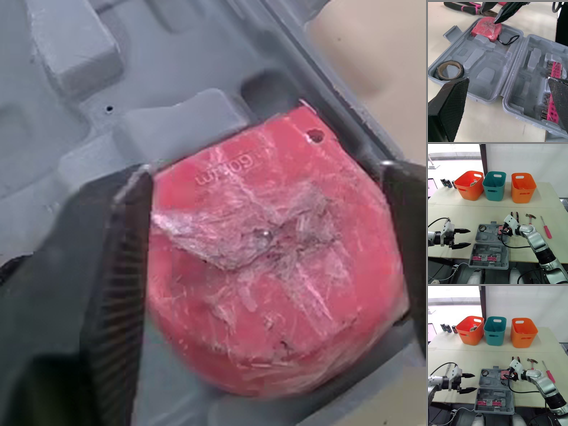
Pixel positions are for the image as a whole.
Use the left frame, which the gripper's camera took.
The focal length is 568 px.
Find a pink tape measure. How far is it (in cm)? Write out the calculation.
Location: (269, 288)
Edges: (214, 146), (330, 378)
Size in pixels = √((330 - 214)² + (378 - 146)²) = 259 px
True size ≈ 5.7 cm
Depth = focal length × true size / size in pixels = 568 × 5.7 / 259 = 12.5 cm
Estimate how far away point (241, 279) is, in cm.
11.7
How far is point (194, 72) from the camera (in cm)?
15.8
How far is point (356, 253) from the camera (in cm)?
11.9
